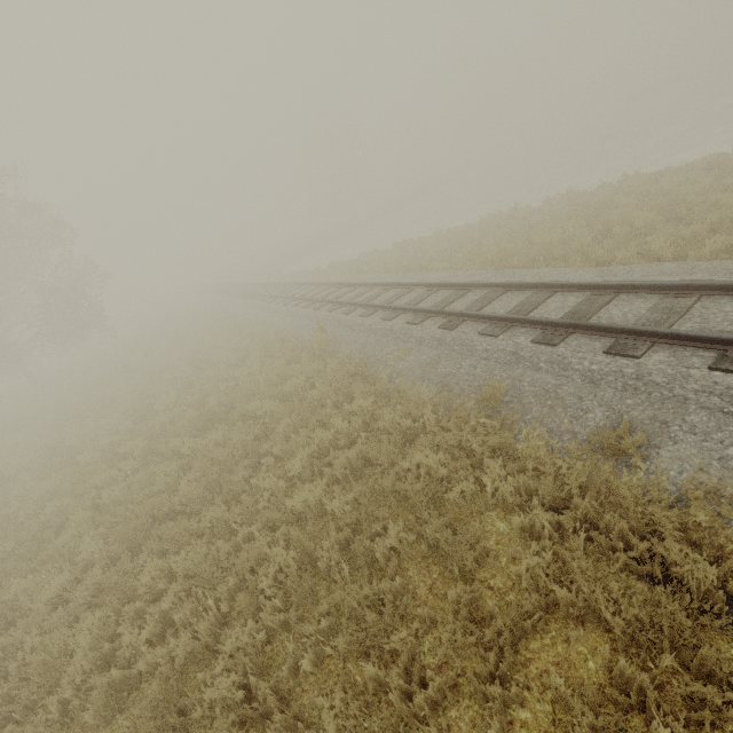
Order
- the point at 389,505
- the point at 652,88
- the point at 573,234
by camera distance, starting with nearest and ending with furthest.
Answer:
the point at 389,505 < the point at 573,234 < the point at 652,88

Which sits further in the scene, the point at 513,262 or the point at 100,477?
the point at 513,262

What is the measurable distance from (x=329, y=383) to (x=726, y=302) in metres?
7.55

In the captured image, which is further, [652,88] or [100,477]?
[652,88]

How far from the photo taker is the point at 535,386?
18.7 feet

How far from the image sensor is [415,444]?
5.82 metres

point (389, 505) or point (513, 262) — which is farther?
point (513, 262)

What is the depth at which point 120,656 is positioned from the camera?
14.9 ft

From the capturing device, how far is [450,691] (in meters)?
3.33

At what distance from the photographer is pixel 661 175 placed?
1359 centimetres

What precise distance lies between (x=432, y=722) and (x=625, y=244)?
1090 cm

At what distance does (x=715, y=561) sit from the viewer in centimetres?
338

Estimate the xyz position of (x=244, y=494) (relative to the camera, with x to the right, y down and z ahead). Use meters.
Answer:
(-2.02, 2.11, 6.06)

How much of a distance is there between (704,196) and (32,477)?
20952mm

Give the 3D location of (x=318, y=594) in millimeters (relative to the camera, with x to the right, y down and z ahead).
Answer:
(-601, 2888, 4633)

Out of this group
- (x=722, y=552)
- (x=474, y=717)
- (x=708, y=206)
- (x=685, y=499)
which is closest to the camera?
(x=474, y=717)

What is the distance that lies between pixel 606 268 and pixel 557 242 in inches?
107

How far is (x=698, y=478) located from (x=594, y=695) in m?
2.30

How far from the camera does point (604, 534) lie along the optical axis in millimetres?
3928

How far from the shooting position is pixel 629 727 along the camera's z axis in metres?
2.76

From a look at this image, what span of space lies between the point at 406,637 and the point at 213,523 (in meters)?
4.16

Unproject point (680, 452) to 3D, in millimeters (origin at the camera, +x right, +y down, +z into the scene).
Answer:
(3366, 926, 3924)

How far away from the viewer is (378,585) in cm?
402
